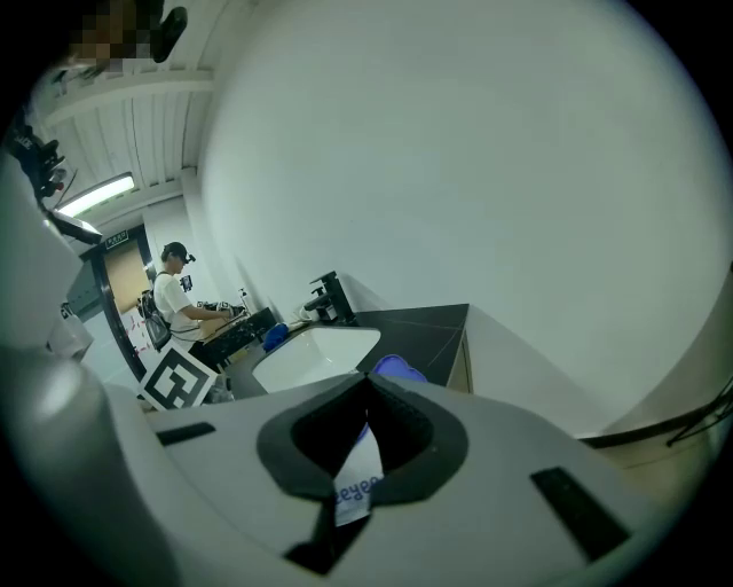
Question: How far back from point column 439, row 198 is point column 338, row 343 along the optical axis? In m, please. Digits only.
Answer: 0.254

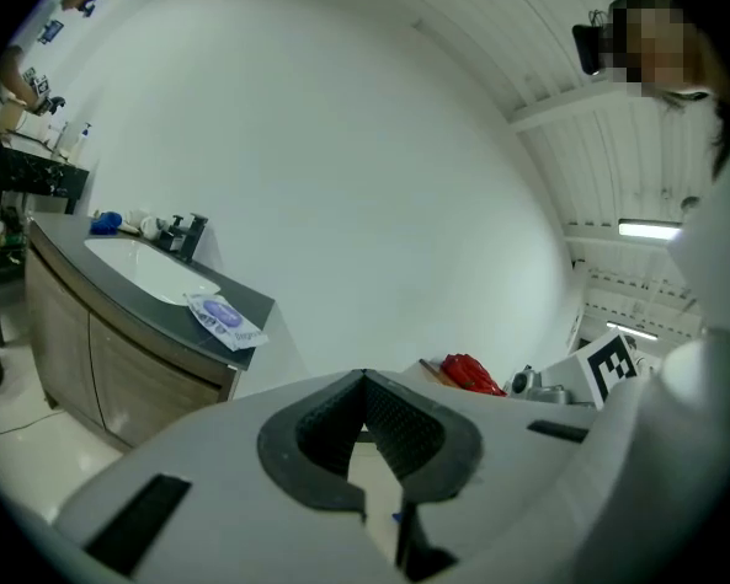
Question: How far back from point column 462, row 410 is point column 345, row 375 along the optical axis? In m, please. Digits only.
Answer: 0.039

